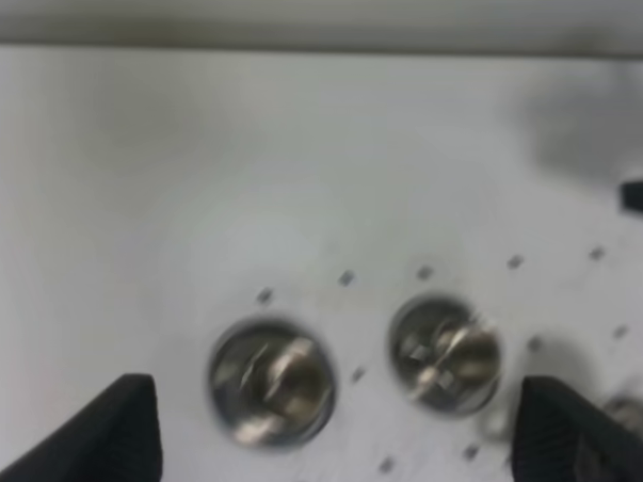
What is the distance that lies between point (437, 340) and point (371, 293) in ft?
0.20

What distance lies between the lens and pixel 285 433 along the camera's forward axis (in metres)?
0.45

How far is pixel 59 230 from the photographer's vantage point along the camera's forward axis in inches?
17.77

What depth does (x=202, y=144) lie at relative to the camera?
1.630ft

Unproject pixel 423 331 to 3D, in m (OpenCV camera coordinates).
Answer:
(0.079, 0.069, 0.496)

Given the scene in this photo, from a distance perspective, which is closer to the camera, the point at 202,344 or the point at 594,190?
the point at 202,344

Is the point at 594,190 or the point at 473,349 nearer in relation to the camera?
the point at 473,349

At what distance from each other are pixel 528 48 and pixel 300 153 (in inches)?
14.17

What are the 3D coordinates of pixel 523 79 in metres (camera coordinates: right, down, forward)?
(0.188, -0.151, 0.606)

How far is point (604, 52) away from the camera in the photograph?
779 mm

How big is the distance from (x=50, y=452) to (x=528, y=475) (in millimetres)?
80

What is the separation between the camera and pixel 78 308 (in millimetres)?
441

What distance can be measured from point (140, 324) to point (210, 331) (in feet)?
0.16

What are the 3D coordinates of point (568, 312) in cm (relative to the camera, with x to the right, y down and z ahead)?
(21.3, 6.2, 56.1)

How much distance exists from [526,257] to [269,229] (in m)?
0.23

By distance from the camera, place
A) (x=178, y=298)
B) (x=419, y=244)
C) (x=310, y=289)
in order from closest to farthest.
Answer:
1. (x=178, y=298)
2. (x=310, y=289)
3. (x=419, y=244)

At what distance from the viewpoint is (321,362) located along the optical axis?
449mm

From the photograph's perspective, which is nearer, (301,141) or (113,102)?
(113,102)

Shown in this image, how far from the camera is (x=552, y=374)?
542mm

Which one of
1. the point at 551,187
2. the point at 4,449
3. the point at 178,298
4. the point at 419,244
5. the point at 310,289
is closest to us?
the point at 4,449

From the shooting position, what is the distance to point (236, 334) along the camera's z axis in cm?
46.5

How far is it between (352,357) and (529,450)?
0.38 meters

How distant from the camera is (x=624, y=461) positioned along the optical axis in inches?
3.50
